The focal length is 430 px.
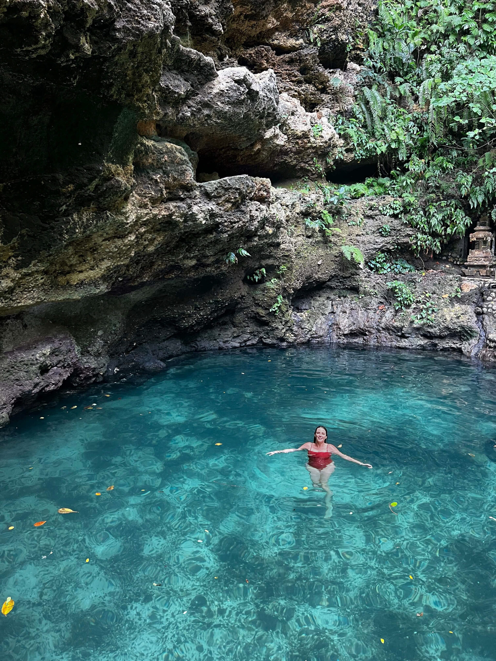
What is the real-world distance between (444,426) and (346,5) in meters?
12.7

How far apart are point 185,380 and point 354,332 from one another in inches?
230

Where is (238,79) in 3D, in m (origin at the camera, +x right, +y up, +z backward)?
(-0.18, 4.75, -8.09)

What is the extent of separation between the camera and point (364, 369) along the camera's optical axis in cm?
1102

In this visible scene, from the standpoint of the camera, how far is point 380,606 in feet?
13.1

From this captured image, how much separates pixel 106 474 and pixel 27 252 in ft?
11.5

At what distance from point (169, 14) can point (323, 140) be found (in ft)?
28.7

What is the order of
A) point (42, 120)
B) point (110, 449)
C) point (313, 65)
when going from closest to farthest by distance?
1. point (42, 120)
2. point (110, 449)
3. point (313, 65)

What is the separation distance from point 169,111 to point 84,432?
5784 mm

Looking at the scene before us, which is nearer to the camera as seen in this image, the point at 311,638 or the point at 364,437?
the point at 311,638

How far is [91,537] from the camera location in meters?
4.96

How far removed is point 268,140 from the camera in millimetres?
10414

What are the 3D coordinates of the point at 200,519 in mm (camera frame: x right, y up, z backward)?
(-592, -2336, -5289)

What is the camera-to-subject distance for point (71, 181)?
583 cm

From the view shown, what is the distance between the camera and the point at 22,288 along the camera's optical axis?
7.00m

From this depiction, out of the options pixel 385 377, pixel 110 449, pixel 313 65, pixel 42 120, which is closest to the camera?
pixel 42 120

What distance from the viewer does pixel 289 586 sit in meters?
4.23

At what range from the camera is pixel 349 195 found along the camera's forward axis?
13828 mm

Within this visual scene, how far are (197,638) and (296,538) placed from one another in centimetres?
158

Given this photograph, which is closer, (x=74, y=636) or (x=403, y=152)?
(x=74, y=636)

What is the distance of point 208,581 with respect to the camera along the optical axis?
4328 millimetres

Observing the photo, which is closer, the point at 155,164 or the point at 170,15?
the point at 170,15

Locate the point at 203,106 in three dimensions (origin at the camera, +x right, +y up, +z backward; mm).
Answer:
(-827, 4190, -7992)
